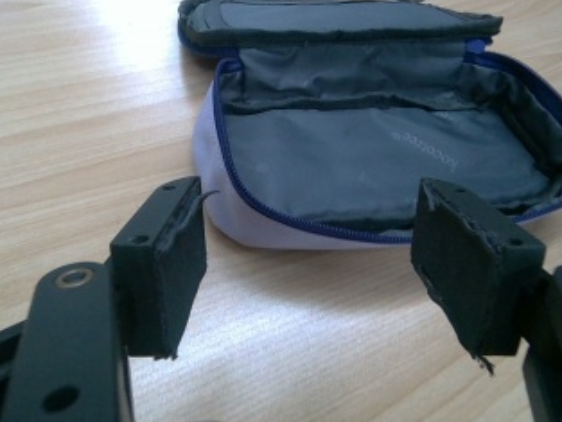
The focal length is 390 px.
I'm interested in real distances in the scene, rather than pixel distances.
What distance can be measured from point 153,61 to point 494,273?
0.823ft

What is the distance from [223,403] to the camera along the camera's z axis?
0.505 feet

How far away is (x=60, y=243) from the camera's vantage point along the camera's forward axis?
182mm

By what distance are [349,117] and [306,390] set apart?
16.1 cm

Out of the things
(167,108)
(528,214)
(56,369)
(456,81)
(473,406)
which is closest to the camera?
(56,369)

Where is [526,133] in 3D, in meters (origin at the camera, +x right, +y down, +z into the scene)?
(0.158, -0.050, 0.247)

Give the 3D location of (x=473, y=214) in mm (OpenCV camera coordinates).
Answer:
(43, 1, 86)

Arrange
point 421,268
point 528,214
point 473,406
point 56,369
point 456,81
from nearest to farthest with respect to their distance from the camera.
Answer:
point 56,369 < point 421,268 < point 473,406 < point 528,214 < point 456,81

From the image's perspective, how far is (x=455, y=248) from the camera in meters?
0.087

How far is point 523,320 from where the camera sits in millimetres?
77

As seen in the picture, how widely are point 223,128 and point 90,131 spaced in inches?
3.74

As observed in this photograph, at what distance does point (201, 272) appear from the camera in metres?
0.106

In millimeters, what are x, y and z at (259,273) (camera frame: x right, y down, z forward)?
(-10, 30, 186)

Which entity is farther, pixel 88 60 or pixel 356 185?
pixel 88 60

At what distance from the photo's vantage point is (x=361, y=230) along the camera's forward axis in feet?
0.659

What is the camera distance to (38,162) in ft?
0.670

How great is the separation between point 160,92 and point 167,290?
0.195 meters

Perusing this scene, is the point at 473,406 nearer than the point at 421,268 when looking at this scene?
No

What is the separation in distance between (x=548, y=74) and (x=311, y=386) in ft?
1.068

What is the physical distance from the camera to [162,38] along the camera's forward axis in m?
0.275

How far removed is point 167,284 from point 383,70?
0.227 m

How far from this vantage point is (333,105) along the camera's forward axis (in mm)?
247

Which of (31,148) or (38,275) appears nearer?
(38,275)
